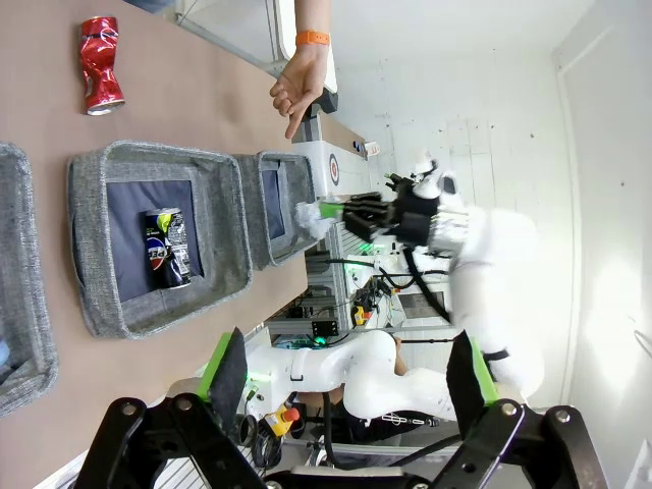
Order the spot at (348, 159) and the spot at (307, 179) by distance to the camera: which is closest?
spot at (307, 179)
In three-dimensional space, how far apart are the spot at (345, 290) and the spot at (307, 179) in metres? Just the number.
1.13
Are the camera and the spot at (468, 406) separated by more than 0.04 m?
yes
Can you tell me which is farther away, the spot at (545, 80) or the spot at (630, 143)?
spot at (545, 80)
